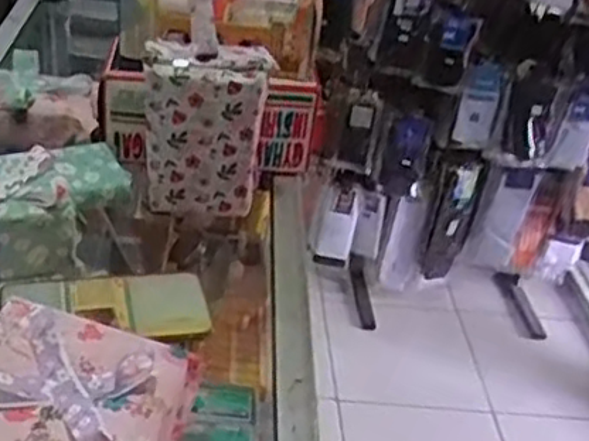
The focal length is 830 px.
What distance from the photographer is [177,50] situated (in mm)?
689

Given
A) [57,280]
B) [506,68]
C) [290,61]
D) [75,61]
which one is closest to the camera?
[57,280]

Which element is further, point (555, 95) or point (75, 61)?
point (555, 95)

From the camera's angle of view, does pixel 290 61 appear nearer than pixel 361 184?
Yes

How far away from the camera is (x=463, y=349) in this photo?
2258 mm

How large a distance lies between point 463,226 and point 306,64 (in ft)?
4.998

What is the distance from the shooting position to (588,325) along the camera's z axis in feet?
7.899

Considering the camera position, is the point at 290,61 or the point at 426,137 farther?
the point at 426,137

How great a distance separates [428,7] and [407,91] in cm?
20.0

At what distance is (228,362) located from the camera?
0.889 meters

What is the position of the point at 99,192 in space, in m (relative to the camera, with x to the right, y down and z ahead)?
(-0.174, -0.025, 0.726)

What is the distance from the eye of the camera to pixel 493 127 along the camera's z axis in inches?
82.79

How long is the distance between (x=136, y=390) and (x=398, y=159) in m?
1.660

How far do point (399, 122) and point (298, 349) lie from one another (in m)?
1.453

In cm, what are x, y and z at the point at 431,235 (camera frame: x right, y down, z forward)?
(36.4, 4.0, 225.6)

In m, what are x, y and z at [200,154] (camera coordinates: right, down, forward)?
(-0.082, -0.057, 0.712)

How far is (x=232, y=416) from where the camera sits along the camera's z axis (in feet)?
2.665

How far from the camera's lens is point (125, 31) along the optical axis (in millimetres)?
777

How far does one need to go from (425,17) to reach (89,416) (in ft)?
5.557

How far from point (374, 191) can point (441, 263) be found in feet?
0.993

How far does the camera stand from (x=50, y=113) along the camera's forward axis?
0.793m

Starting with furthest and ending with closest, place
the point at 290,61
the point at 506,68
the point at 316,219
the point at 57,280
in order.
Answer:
1. the point at 316,219
2. the point at 506,68
3. the point at 290,61
4. the point at 57,280

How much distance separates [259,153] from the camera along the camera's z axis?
82.6 centimetres
